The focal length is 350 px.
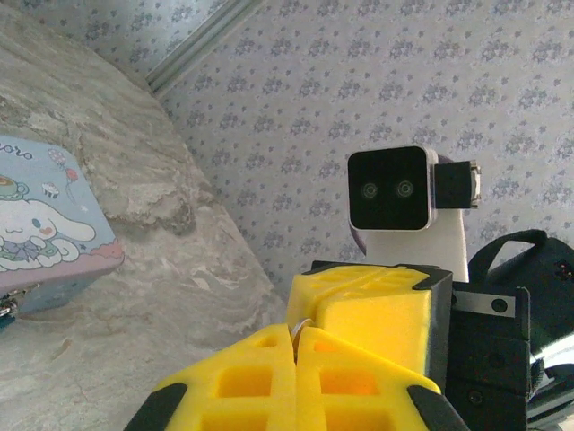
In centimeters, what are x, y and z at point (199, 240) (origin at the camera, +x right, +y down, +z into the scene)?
(-14.6, 4.2, 60.1)

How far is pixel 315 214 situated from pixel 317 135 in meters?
0.169

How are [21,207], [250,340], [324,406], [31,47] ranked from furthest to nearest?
[31,47]
[21,207]
[250,340]
[324,406]

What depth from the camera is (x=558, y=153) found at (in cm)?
64.5

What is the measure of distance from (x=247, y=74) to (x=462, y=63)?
44.8cm

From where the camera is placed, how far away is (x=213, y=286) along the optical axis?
0.552m

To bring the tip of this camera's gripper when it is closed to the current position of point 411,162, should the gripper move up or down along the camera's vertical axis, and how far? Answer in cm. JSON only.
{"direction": "up", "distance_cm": 5.7}

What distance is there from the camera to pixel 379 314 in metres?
0.094

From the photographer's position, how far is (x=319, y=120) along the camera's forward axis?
755 mm

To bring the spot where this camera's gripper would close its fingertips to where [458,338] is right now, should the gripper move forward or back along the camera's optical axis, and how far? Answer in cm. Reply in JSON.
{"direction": "forward", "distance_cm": 4.2}

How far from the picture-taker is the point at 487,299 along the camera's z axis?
131 millimetres

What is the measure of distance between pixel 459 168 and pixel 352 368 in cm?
11.3

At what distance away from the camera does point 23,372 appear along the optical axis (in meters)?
0.262

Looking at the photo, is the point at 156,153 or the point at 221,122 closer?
the point at 156,153

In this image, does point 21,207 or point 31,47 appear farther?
point 31,47

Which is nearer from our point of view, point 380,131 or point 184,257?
point 184,257

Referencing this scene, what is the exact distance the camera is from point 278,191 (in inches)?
30.82

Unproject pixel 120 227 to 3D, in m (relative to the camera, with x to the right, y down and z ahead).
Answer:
(-0.210, 0.015, 0.447)

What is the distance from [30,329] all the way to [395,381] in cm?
32.2

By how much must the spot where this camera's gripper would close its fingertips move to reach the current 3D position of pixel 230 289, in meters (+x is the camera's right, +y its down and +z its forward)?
(-0.094, 0.090, 0.503)

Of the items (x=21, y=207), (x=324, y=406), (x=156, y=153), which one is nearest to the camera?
(x=324, y=406)

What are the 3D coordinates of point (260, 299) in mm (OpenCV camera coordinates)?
(-47, 159, 669)

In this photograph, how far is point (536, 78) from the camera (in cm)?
65.3

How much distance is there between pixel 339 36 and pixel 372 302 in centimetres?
77.0

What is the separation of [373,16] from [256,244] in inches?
21.41

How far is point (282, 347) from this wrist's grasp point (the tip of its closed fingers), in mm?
16

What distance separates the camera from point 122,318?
0.368m
